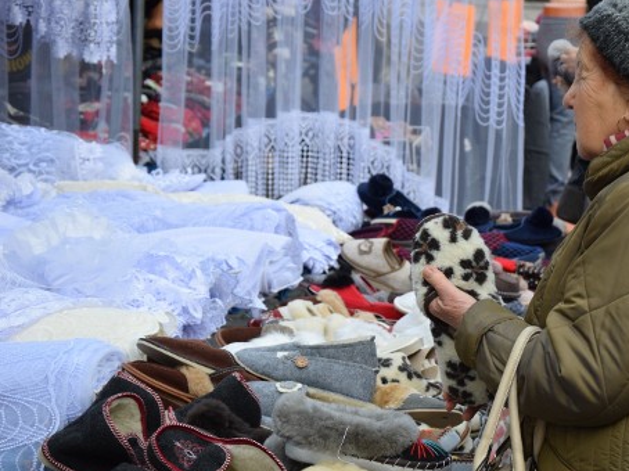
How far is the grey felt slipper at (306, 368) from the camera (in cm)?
334.2
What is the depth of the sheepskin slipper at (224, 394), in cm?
292.7
